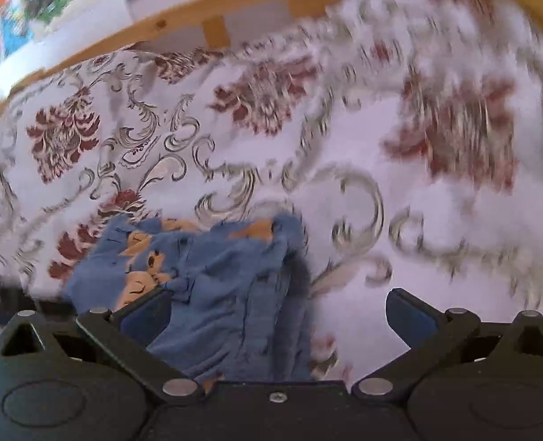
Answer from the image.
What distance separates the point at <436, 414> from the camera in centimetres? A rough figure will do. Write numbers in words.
five centimetres

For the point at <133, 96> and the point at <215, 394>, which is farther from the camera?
the point at <133, 96>

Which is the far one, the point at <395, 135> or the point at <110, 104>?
the point at <110, 104>

